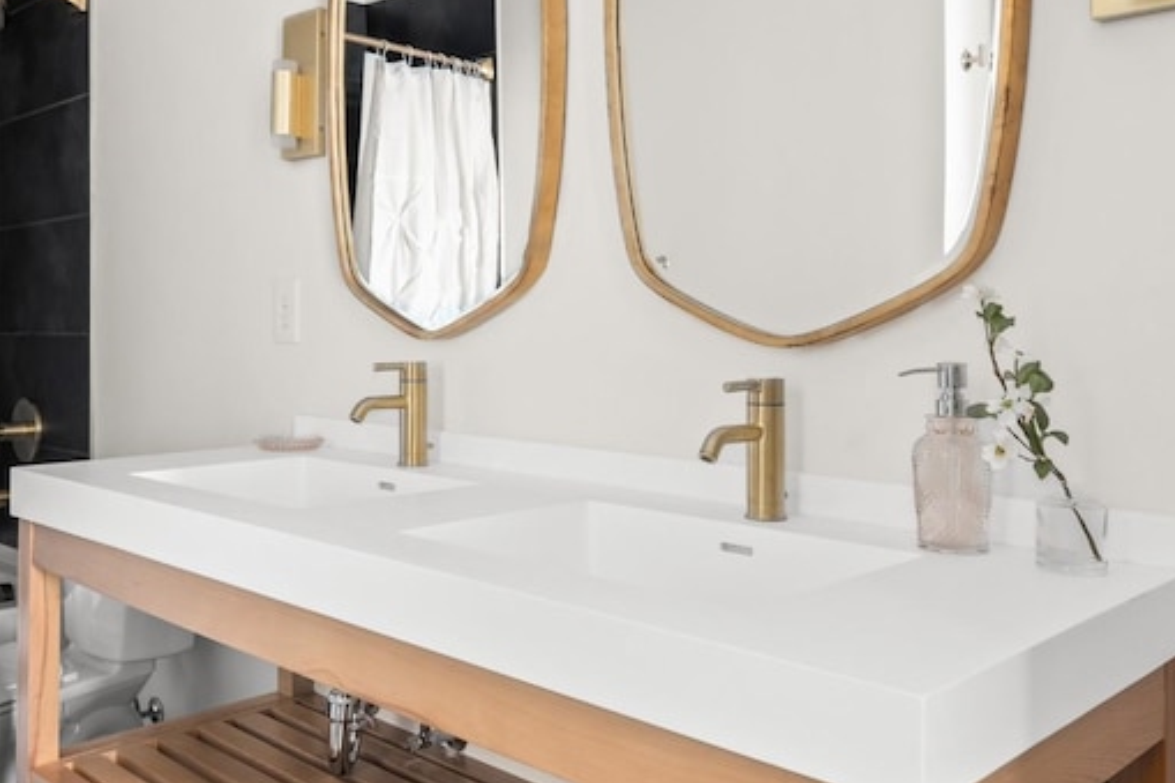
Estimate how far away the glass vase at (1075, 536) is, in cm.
112.5
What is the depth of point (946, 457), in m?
1.179
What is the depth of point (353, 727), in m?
1.746
